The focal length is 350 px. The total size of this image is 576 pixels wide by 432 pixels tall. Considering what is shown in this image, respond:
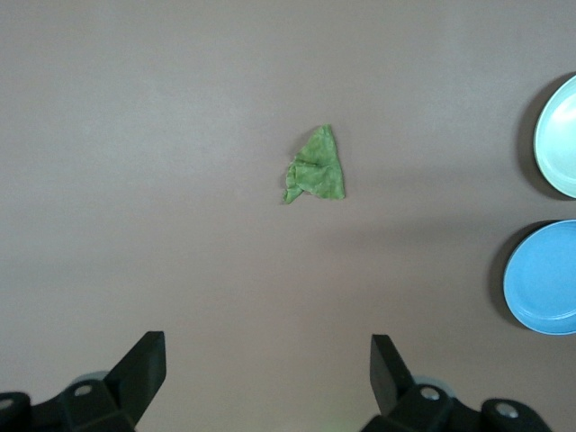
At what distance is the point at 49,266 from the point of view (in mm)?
593

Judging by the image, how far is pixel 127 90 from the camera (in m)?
0.535

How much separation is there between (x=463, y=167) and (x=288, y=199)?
281mm

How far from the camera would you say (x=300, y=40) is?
517 mm

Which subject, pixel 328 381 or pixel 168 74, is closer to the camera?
pixel 168 74

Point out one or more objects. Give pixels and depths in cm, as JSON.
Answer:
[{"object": "lettuce", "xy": [316, 166], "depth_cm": 53.9}]

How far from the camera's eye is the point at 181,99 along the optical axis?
1.759 feet

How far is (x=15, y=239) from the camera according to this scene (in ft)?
1.918

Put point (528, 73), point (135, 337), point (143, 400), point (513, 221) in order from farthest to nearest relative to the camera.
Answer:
point (135, 337)
point (513, 221)
point (528, 73)
point (143, 400)

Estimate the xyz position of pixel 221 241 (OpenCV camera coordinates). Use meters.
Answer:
(-0.114, 0.036, 0.578)

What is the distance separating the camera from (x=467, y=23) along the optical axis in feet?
1.666

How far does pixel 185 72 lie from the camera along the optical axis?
0.528 metres

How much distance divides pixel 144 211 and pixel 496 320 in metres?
0.623

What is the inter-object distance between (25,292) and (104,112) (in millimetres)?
346

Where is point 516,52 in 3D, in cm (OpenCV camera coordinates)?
(33.5, -24.9, 51.4)

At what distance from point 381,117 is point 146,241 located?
429mm

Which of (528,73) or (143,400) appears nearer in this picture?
(143,400)

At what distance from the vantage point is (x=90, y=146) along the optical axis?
55.2 cm
